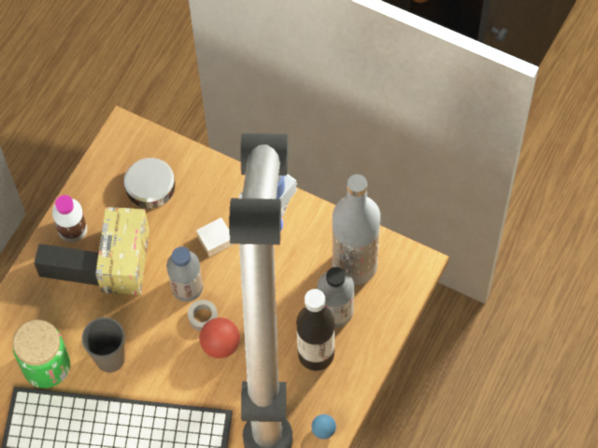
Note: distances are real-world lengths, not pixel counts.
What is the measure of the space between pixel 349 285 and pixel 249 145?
0.395 m

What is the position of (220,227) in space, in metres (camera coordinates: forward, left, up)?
(2.797, 0.133, -0.006)

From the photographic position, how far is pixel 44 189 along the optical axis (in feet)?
12.254

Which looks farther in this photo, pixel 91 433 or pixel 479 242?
pixel 479 242

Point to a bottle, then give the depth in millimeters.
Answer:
[356, 232], 2599 millimeters

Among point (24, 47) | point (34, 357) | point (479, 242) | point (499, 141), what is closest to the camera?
point (34, 357)

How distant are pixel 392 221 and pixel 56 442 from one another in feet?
3.505

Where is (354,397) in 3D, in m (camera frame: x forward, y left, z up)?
(2.688, -0.090, -0.281)

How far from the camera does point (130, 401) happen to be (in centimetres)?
267.7

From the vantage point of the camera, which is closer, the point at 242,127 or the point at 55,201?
the point at 55,201

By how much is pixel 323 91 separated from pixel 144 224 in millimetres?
538

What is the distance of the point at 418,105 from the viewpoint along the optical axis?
9.845 feet

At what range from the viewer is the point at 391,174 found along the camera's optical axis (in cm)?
328.3

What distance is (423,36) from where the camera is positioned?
2.792m

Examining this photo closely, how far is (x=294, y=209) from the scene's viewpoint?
111.69 inches

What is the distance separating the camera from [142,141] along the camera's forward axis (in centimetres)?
290.0

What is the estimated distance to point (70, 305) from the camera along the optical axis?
2.767 meters

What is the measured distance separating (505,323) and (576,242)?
0.833 feet
